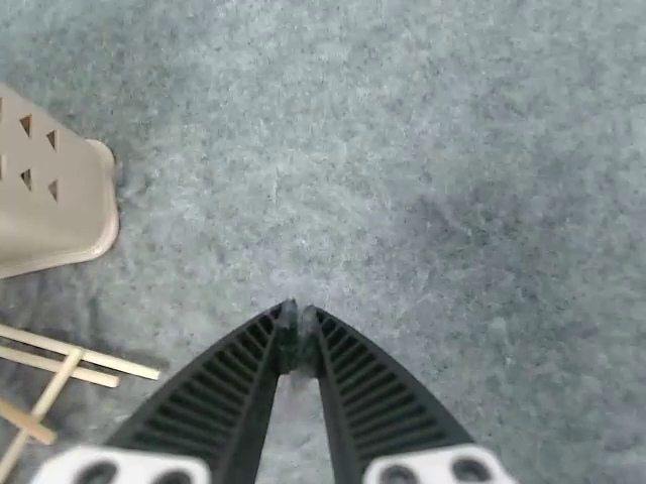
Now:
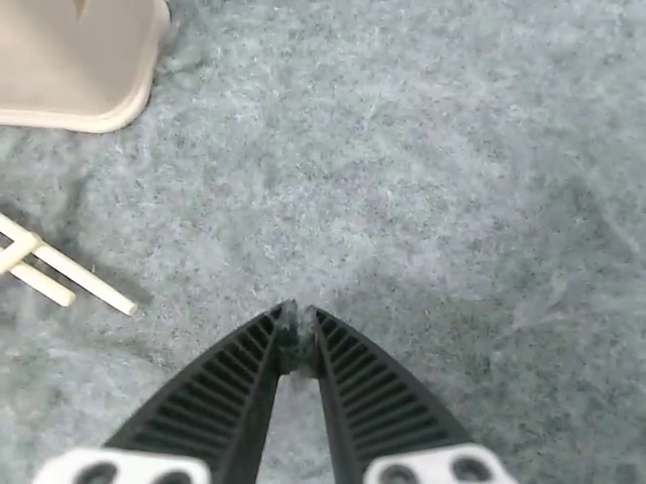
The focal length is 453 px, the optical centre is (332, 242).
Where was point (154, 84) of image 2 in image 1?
[119, 211]
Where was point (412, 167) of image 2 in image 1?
[313, 218]
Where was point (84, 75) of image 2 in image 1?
[72, 231]
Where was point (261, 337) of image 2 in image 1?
on the gripper
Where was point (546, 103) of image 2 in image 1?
[390, 143]
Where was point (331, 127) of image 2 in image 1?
[251, 205]
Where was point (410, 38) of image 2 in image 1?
[286, 121]
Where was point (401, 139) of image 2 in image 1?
[301, 199]
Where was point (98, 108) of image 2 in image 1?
[87, 245]
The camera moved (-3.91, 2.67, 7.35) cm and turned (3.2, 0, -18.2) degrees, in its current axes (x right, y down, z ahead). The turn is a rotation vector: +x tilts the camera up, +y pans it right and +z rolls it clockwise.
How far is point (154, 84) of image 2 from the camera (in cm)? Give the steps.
Same point in image 1: (119, 211)
Lens distortion: small
With the camera's turn undone = (119, 211) rotated by (-3.2, 0, 18.2) degrees = (137, 171)
Parallax in y = 171 − 84 = 87 px
Pixels from centre = 171 − 242 = -71 px
Depth = (focal length × move down − pixels from centre × move ahead) / parallax = (453 × 2.67 − (-71) × 7.35) / 87 = (1209.51 − (-521.85)) / 87 = 1731.36 / 87 = 19.9 cm
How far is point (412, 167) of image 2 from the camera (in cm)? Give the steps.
Same point in image 1: (313, 218)
Lens distortion: small
With the camera's turn undone = (313, 218) rotated by (-3.2, 0, 18.2) degrees = (317, 238)
Parallax in x = 317 − 412 = -95 px
Pixels from centre = 317 − 332 = -15 px
Depth = (focal length × move right − pixels from centre × move ahead) / parallax = (453 × (-3.91) − (-15) × 7.35) / (-95) = (-1771.23 − (-110.25)) / (-95) = -1660.98 / (-95) = 17.5 cm
